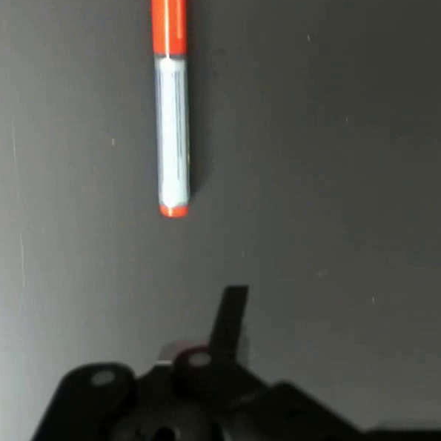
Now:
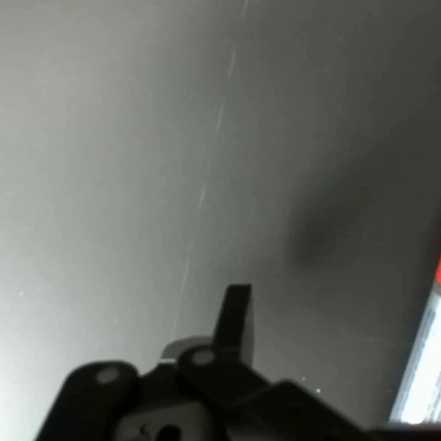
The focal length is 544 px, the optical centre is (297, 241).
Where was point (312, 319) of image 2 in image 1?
[89, 103]
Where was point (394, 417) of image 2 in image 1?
[157, 158]
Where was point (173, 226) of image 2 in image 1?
out of view
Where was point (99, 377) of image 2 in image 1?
on the gripper
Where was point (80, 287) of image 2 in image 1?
out of view
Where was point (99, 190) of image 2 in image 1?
out of view
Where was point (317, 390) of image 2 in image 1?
[107, 151]
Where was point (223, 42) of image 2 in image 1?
out of view
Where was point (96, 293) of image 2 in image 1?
out of view
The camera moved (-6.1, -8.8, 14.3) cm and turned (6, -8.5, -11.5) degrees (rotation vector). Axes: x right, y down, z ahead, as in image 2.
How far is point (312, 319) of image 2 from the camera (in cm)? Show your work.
Same point in image 1: (89, 103)
Lens distortion: small
Without the rotation = (89, 103) rotated by (-6, 8.5, 11.5) degrees = (204, 138)
Shift in y = 138 - 319 = -181 px
Pixels from centre = 138 - 241 = -103 px
Depth = (focal length × move down - pixels from centre × move ahead) / shift = (544 × (-8.8) - (-103) × 14.3) / (-181) = (-4787.2 - (-1472.9)) / (-181) = -3314.3 / (-181) = 18.3 cm
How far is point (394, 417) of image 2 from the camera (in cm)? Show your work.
Same point in image 1: (157, 158)
Lens distortion: small
Without the rotation = (157, 158) rotated by (-6, 8.5, 11.5) degrees = (254, 199)
Shift in y = 199 - 417 = -218 px
Pixels from centre = 199 - 241 = -42 px
Depth = (focal length × move down - pixels from centre × move ahead) / shift = (544 × (-8.8) - (-42) × 14.3) / (-218) = (-4787.2 - (-600.6)) / (-218) = -4186.6 / (-218) = 19.2 cm
